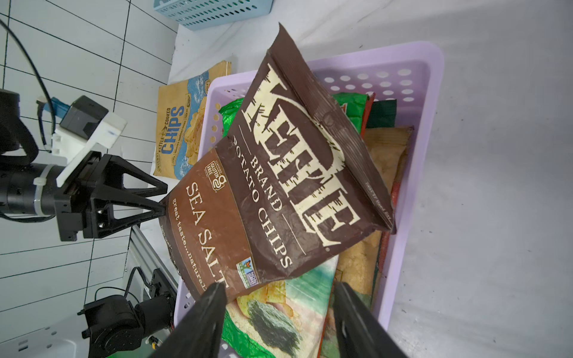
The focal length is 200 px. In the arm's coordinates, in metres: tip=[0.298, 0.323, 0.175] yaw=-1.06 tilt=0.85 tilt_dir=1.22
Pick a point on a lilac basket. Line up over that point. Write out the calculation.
Lilac basket: pixel (400, 71)
Where the gripper would land: (352, 253)
Gap right in the image ≈ 0.050 m
Gap up in the image ≈ 0.135 m
Image right, in the arm's axes = (cos(yaw), sin(yaw)) = (cos(-1.06), sin(-1.06)) = (0.489, -0.872)
Image up, in the arm's axes = (-sin(yaw), cos(yaw)) = (0.872, 0.489)
Move = gap right × image right + gap up × image up = 0.050 × (0.489, -0.872) + 0.135 × (0.872, 0.489) = (0.142, 0.022) m
Target = tip + move = (0.298, 0.323) + (0.142, 0.022) = (0.440, 0.345) m
Distance to move = √(0.142² + 0.022²) = 0.144 m
Lined up already (within 0.02 m)? 0.144 ≥ 0.02, so no
